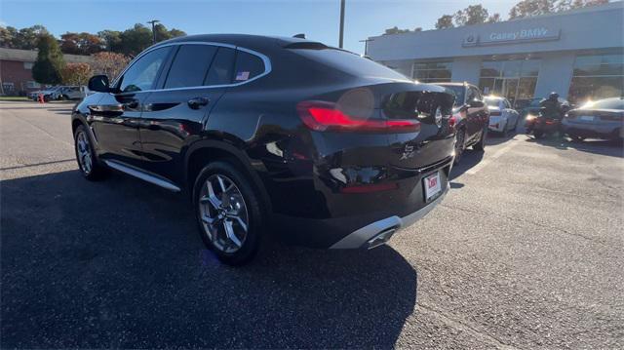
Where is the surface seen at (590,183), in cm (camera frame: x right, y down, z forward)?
(461, 15, 564)

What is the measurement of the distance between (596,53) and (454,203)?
21.4m

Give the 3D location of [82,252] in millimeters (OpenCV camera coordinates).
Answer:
(-1888, 641, 2803)

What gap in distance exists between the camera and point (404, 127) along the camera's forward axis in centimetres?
220

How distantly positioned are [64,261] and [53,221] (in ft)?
3.24

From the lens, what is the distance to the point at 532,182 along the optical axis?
5.55 metres

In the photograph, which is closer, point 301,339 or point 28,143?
point 301,339

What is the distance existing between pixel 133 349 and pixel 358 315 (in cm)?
131

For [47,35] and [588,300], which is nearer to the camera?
[588,300]

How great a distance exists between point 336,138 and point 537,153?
8444 mm

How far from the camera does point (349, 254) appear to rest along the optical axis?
2.93 metres

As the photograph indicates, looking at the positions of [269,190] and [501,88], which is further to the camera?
[501,88]

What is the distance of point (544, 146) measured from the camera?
9.66 meters

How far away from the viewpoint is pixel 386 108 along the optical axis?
215cm

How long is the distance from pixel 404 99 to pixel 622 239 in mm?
3026

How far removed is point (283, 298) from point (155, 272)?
3.33 ft

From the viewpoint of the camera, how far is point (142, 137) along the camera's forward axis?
339 cm

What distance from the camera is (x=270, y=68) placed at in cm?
245

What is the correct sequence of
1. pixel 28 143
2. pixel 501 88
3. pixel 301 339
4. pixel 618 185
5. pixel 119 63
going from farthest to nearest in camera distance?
pixel 119 63 > pixel 501 88 > pixel 28 143 > pixel 618 185 > pixel 301 339

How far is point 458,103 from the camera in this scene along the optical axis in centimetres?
633

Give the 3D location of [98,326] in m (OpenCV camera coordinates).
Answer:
(-1.25, 0.89, 2.01)

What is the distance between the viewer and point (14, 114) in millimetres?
15578

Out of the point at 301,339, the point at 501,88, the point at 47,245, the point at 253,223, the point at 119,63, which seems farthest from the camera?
the point at 119,63
